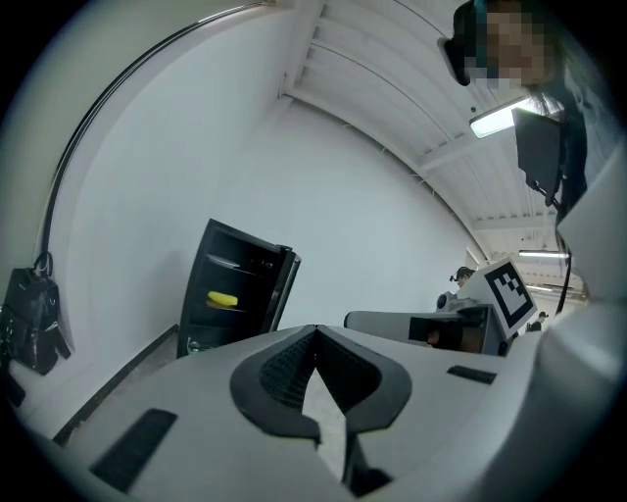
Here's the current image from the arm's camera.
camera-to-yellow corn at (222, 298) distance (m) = 0.7
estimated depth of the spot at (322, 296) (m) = 1.4
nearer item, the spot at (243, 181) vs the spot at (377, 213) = spot at (243, 181)
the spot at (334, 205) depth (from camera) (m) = 1.5
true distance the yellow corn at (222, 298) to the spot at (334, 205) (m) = 1.3
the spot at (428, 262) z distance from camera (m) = 1.9
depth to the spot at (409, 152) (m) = 1.6
